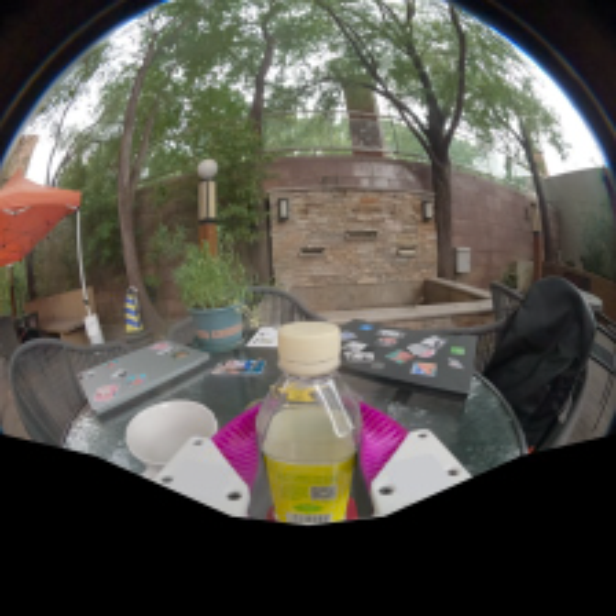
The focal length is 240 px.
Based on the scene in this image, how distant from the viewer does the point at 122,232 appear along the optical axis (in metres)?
2.320

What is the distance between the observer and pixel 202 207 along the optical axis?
229.8 centimetres

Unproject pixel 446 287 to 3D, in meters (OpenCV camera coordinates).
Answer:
(1.675, -0.235, 2.586)

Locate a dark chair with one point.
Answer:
[540,353]

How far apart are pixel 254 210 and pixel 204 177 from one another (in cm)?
76.6

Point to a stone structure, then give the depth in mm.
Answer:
(353,226), 3215 mm

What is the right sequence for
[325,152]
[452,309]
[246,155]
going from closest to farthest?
[452,309] → [246,155] → [325,152]

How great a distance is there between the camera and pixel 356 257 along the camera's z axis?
3.299 metres

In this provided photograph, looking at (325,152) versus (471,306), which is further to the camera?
(325,152)

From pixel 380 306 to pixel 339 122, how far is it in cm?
294.5

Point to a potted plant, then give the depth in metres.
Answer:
(215, 287), 0.584 metres

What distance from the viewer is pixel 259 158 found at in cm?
257.0

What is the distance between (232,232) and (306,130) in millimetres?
1964

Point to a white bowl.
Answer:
[171, 430]

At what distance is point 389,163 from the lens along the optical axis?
302.3 cm

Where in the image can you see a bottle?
(309,435)

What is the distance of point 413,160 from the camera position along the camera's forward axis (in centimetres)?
298.0

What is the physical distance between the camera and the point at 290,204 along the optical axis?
10.364ft

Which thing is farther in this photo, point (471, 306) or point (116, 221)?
point (116, 221)

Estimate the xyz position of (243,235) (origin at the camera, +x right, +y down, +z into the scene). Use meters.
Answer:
(-0.812, -0.878, 2.785)

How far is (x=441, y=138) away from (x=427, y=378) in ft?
13.085

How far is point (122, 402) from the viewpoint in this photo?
0.267m
